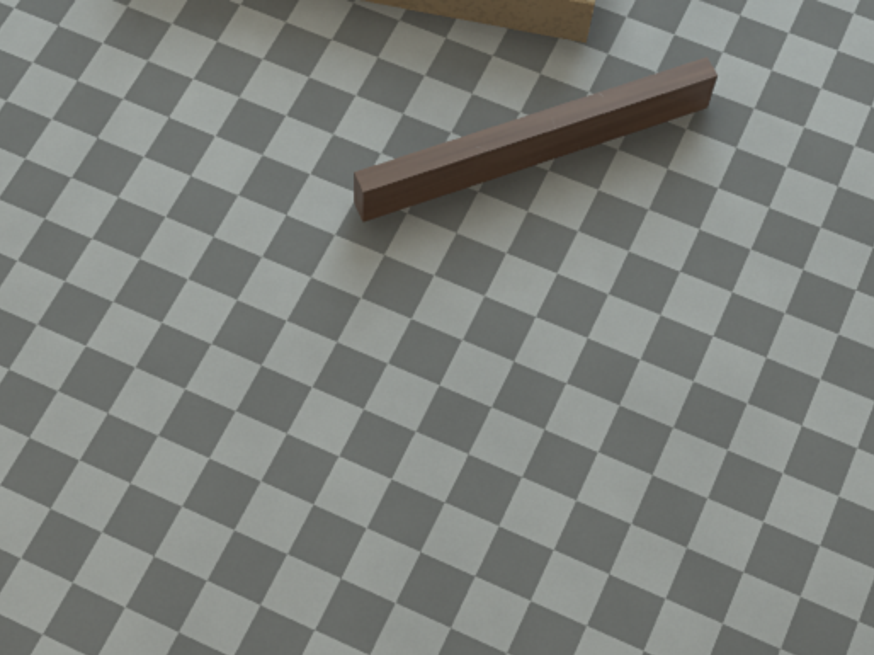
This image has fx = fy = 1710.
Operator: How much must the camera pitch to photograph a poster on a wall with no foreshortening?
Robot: 61 degrees
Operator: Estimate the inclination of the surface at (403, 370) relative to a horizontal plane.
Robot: 0 degrees
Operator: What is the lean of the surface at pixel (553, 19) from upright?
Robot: 0 degrees
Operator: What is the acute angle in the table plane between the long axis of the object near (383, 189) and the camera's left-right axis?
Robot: 23 degrees
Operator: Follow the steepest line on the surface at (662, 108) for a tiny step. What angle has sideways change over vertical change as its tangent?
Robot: 0 degrees
